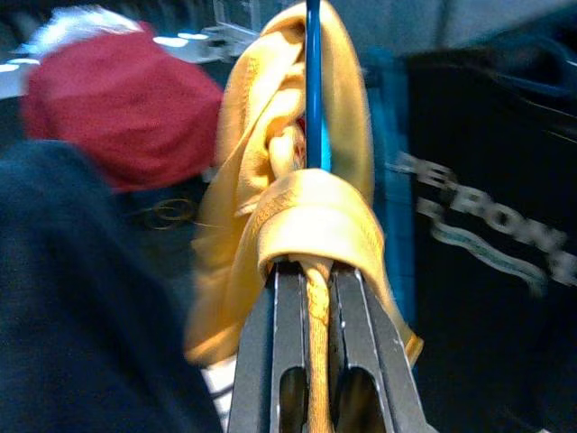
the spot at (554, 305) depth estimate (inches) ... 13.9
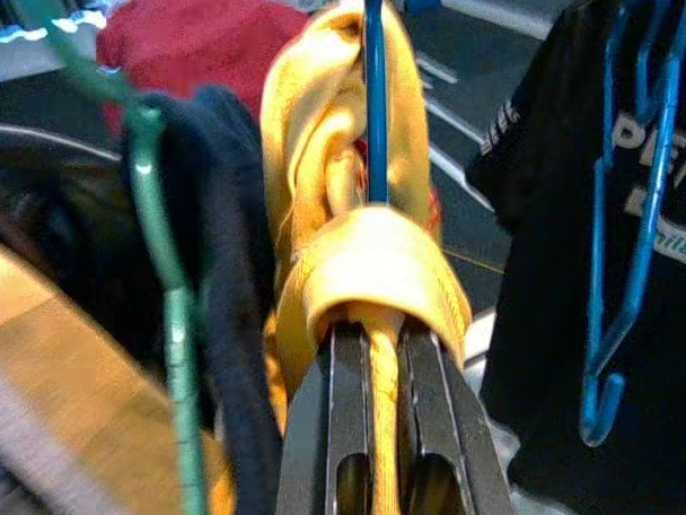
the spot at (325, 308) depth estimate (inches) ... 3.5
